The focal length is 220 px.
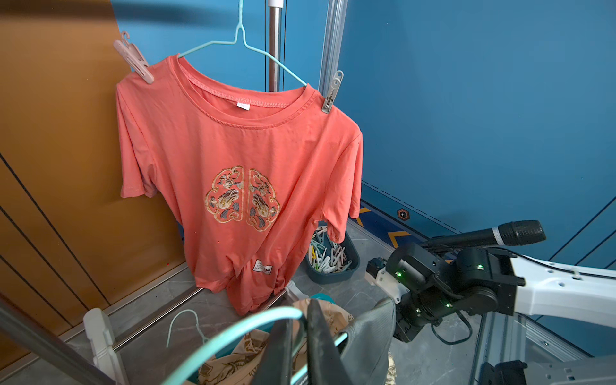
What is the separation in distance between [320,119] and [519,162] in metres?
0.534

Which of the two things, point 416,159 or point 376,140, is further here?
point 376,140

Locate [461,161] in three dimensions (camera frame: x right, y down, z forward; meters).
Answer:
(0.449, -0.074, 0.605)

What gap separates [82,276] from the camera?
0.488m

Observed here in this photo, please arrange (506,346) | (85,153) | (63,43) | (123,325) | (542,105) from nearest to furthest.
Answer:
(63,43), (85,153), (542,105), (123,325), (506,346)

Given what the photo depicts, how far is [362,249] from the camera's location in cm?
77.5

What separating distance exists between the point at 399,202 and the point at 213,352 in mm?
810

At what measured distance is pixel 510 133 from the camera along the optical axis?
20.30 inches

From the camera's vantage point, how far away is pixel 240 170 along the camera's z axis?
40.3 cm

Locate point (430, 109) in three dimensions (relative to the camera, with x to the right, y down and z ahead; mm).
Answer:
(368, -213, 613)

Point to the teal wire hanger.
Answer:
(233, 333)

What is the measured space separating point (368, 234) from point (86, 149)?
2.912ft

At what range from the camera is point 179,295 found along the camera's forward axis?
1.930ft

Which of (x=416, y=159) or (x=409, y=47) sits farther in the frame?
(x=416, y=159)

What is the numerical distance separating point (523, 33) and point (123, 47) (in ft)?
2.418

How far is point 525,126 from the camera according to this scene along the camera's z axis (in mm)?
494

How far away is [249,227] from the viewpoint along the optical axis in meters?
0.471

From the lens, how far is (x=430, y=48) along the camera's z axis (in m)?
0.565
